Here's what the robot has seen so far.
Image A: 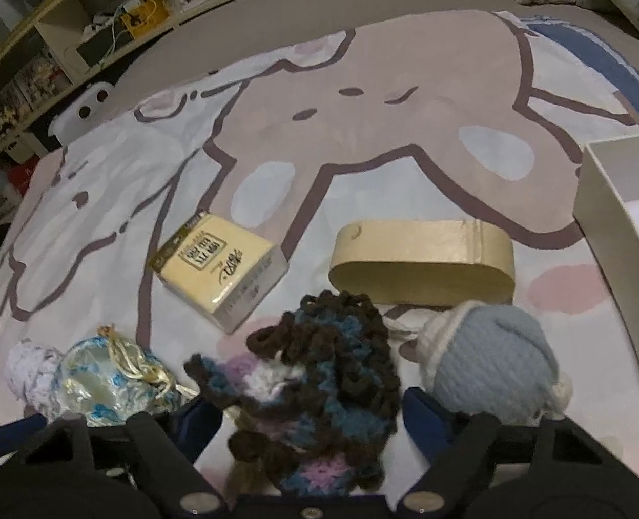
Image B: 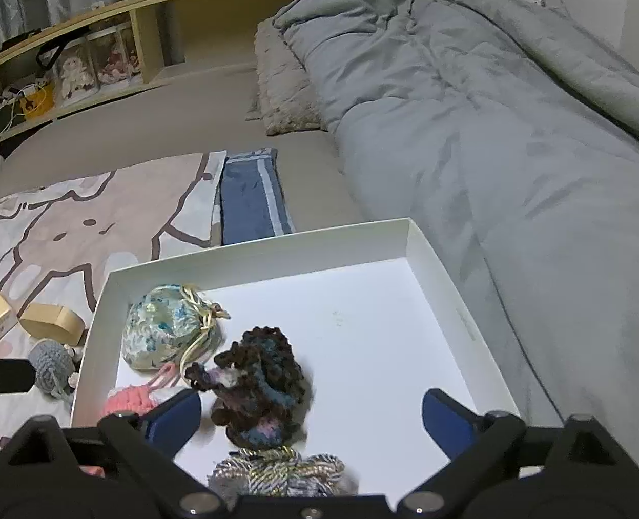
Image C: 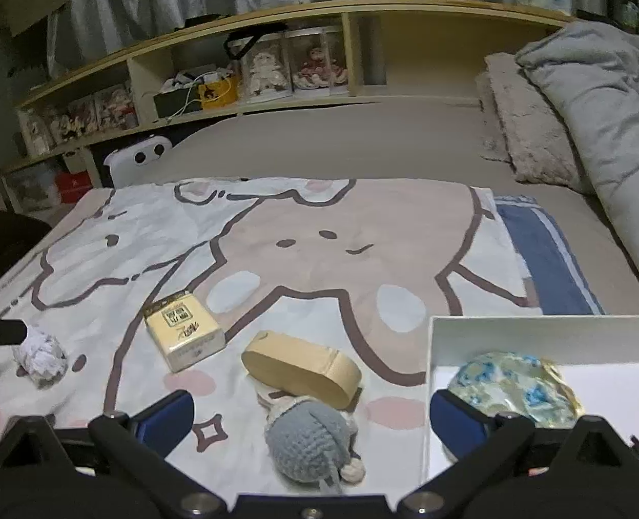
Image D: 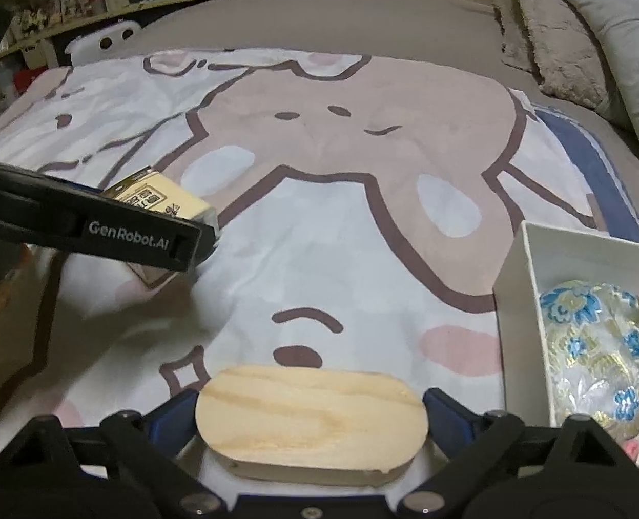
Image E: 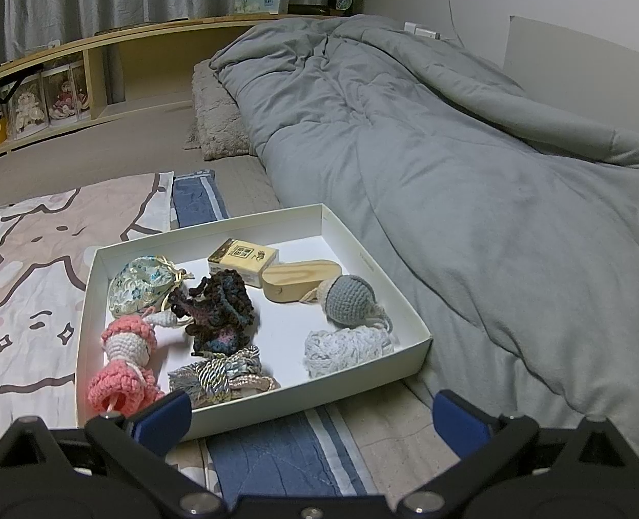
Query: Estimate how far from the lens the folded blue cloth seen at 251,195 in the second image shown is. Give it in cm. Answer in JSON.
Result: {"result_cm": 50.8}
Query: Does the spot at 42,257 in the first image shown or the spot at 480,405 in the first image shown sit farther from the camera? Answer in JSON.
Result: {"result": "spot at 42,257 in the first image shown"}
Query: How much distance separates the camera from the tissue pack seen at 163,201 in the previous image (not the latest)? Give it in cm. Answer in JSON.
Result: {"result_cm": 20.5}
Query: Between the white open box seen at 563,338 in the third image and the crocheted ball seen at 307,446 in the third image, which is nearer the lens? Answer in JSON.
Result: {"result": "crocheted ball"}
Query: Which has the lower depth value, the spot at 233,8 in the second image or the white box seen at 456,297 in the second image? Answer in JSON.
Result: {"result": "white box seen at 456,297 in the second image"}
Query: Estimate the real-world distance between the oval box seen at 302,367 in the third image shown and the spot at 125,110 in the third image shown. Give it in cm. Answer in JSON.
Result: {"result_cm": 129.7}
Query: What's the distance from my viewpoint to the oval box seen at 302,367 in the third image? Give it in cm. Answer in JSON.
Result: {"result_cm": 24.9}
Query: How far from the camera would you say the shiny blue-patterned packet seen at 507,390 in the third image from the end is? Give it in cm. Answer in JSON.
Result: {"result_cm": 20.6}
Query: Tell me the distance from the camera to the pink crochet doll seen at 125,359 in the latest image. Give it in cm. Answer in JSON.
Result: {"result_cm": 30.2}
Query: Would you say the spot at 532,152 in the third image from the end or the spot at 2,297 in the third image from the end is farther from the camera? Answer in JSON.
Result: {"result": "spot at 532,152 in the third image from the end"}
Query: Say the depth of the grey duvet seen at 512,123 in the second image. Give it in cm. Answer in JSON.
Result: {"result_cm": 35.5}
